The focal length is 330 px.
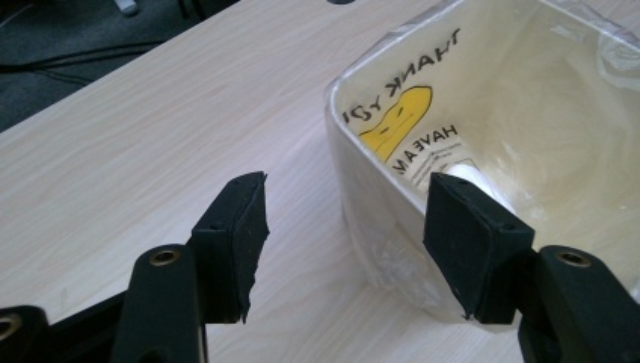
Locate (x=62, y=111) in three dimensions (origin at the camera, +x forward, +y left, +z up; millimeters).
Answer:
(370, 293, 80)

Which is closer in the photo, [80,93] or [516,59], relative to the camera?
[516,59]

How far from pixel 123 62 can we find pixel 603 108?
154.2 cm

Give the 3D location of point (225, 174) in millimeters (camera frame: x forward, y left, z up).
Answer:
(321, 93, 7)

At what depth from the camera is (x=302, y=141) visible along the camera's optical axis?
0.34 m

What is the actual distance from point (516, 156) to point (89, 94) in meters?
0.46

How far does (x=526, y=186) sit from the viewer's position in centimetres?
28.0

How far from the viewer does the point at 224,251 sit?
73mm

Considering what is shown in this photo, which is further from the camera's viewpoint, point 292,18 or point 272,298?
point 292,18

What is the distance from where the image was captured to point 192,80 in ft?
1.25

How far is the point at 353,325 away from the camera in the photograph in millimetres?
255

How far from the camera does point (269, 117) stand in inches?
13.80

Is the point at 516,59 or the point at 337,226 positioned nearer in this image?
the point at 516,59

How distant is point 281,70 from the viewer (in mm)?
380

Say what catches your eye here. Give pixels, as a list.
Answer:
- clear plastic bag [527,91]

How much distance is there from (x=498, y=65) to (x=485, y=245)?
8.40 inches

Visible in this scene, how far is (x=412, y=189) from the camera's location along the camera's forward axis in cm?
14.7

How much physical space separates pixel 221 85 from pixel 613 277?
0.38 metres
